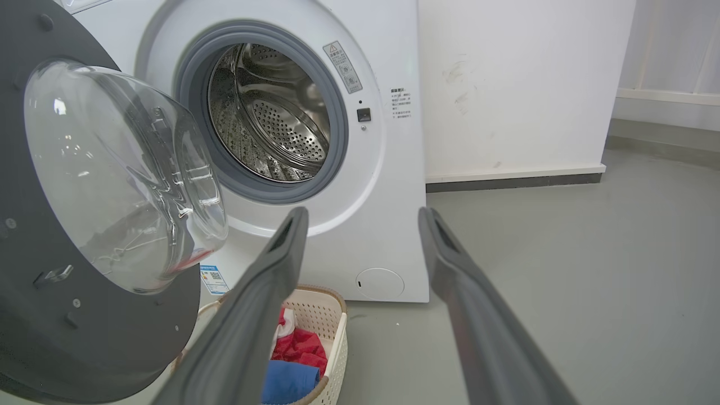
what depth is pixel (x=434, y=194) at
Measure in m.
Answer: 1.162
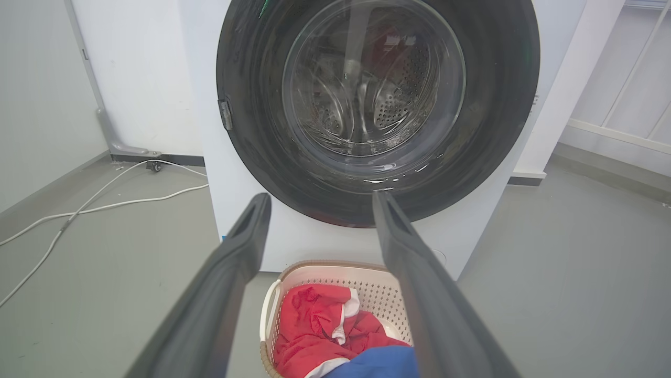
what depth is the door located at (x=251, y=83) at
Measure in m.
Answer: 0.405
